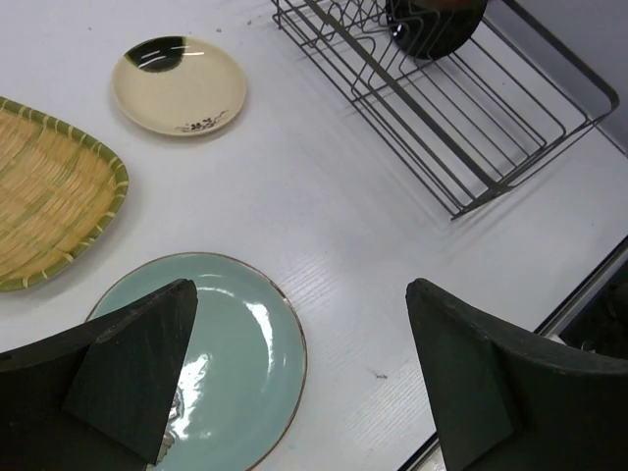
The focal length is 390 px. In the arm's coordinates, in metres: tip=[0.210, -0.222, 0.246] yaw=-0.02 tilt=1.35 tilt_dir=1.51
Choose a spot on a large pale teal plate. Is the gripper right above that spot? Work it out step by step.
Large pale teal plate: at (242, 373)
Spot straight below the gripper: (264, 367)
Offset right in the picture ≈ -0.019 m
Offset up in the picture ≈ -0.006 m
Picture right, in the arm's axes = (cos(yaw), sin(yaw)) = (cos(-0.02), sin(-0.02)) = (1.000, -0.020)
Picture up, in the arm's axes = (-sin(yaw), cos(yaw)) = (0.020, 1.000)
Move = offset right * picture right + offset up * picture up = -0.019 * (1.000, -0.020) + (-0.006) * (0.020, 1.000) = (-0.019, -0.006) m
Goal = tip + move = (0.210, -0.222) + (-0.019, -0.006) = (0.191, -0.228) m
Length of the move = sqrt((-0.019)^2 + (-0.006)^2) = 0.01992 m
Lined up (within 0.02 m)? 0.01992 < 0.02, so yes
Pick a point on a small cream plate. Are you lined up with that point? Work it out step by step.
Small cream plate: at (178, 85)
Spot straight below the gripper: (264, 367)
Offset right in the picture ≈ -0.123 m
Offset up in the picture ≈ 0.322 m
Picture right, in the arm's axes = (cos(yaw), sin(yaw)) = (cos(-0.02), sin(-0.02)) = (1.000, -0.020)
Picture up, in the arm's axes = (-sin(yaw), cos(yaw)) = (0.020, 1.000)
Move = offset right * picture right + offset up * picture up = -0.123 * (1.000, -0.020) + 0.322 * (0.020, 1.000) = (-0.117, 0.324) m
Goal = tip + move = (0.210, -0.222) + (-0.117, 0.324) = (0.093, 0.102) m
Length of the move = sqrt((-0.117)^2 + 0.324^2) = 0.344 m
Lined up (within 0.02 m)? 0.344 >= 0.02, so no
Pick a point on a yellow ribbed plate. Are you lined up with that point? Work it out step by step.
Yellow ribbed plate: at (64, 182)
Spot straight below the gripper: (264, 367)
Offset right in the picture ≈ -0.209 m
Offset up in the picture ≈ 0.169 m
Picture right, in the arm's axes = (cos(yaw), sin(yaw)) = (cos(-0.02), sin(-0.02)) = (1.000, -0.020)
Picture up, in the arm's axes = (-sin(yaw), cos(yaw)) = (0.020, 1.000)
Move = offset right * picture right + offset up * picture up = -0.209 * (1.000, -0.020) + 0.169 * (0.020, 1.000) = (-0.206, 0.173) m
Goal = tip + move = (0.210, -0.222) + (-0.206, 0.173) = (0.004, -0.049) m
Length of the move = sqrt((-0.206)^2 + 0.173^2) = 0.269 m
Lined up (within 0.02 m)? 0.269 >= 0.02, so no
